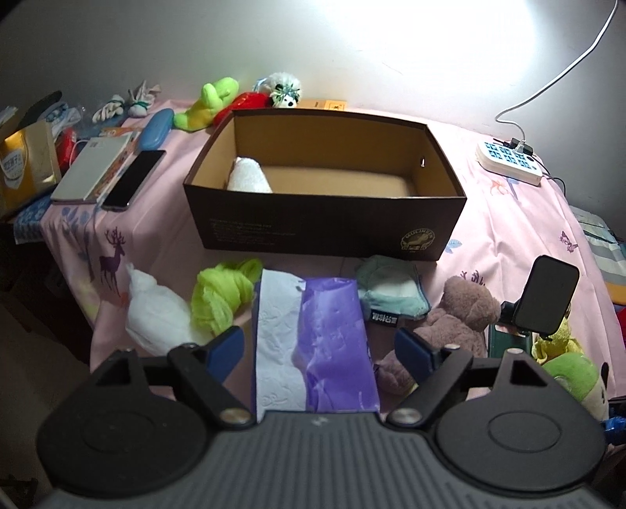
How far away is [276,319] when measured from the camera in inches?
9.18

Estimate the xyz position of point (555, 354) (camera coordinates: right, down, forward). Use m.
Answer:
(0.299, 0.121, 0.272)

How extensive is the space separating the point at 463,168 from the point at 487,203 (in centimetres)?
11.0

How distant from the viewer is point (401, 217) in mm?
309

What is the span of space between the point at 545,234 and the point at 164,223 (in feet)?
2.253

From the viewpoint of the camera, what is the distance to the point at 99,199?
45.3 centimetres

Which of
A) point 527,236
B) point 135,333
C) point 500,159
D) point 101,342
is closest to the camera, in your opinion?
point 135,333

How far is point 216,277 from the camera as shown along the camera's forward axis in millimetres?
280

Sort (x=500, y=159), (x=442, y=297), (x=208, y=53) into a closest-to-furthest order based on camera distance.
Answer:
(x=442, y=297), (x=500, y=159), (x=208, y=53)

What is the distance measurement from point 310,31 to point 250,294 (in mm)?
635

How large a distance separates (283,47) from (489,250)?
0.652m

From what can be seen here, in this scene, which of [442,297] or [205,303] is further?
[442,297]

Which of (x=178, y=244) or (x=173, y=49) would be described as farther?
(x=173, y=49)

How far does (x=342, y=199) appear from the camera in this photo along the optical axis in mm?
286

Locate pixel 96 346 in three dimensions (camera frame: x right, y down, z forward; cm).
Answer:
(-35.0, 13.3, 33.5)

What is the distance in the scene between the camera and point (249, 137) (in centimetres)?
45.0

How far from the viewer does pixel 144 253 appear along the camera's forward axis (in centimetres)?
40.9

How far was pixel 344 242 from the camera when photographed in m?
0.351

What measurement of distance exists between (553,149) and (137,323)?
107.1 centimetres

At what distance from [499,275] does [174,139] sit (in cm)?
69.6

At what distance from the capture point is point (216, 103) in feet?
1.852

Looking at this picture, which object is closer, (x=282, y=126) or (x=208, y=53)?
(x=282, y=126)

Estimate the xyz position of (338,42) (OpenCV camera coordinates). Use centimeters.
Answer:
(3.7, -52.5, 56.1)
